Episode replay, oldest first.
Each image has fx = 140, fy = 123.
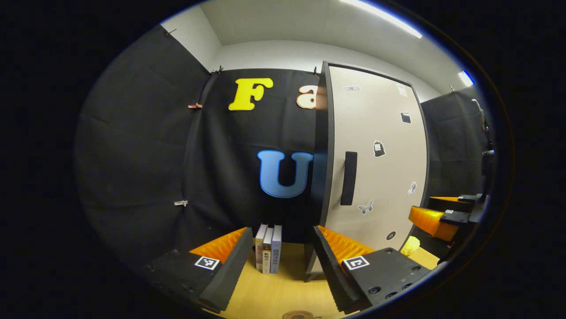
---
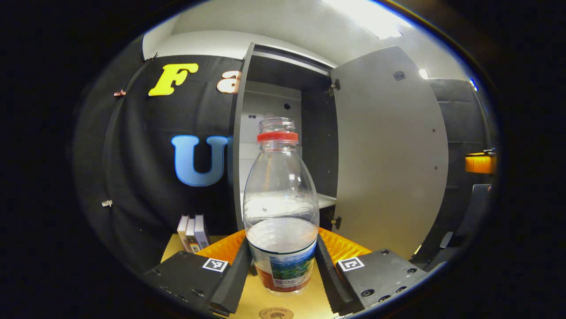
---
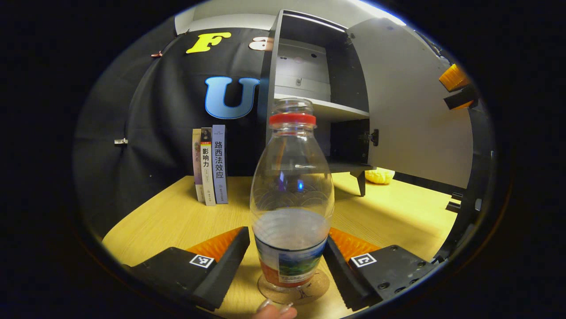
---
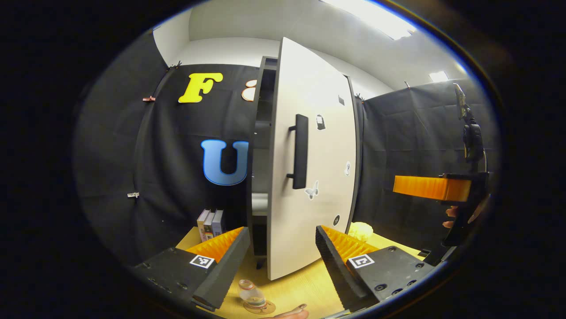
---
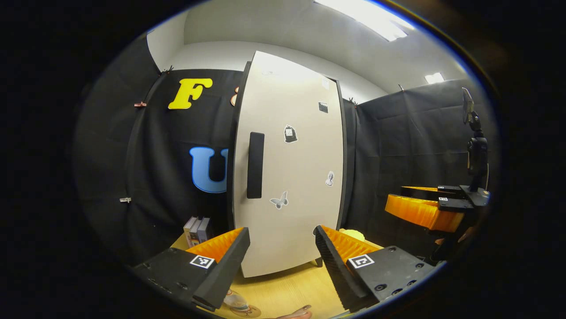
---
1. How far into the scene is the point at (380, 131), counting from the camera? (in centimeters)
Maybe 104.2 cm.
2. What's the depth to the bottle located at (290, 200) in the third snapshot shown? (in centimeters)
9.0 cm from the camera.
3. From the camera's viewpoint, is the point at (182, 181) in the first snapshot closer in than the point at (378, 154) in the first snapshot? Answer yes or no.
no
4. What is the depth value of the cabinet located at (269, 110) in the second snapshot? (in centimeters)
The cabinet located at (269, 110) in the second snapshot sits about 67.7 cm away.
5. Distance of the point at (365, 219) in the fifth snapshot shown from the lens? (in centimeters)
Close to 100.2 cm.
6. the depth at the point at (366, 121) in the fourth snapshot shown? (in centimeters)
123.7 cm, roughly.
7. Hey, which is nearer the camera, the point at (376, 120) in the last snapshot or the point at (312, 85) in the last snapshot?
The point at (312, 85) in the last snapshot sits closer.
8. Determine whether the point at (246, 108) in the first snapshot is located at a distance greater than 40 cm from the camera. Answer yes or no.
yes
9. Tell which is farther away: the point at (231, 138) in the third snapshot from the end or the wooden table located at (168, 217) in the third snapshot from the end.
Farther: the point at (231, 138) in the third snapshot from the end
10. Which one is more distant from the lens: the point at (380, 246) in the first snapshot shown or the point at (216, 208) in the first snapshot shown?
It would be the point at (216, 208) in the first snapshot shown.
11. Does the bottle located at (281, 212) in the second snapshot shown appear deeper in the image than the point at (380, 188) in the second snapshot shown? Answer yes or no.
no
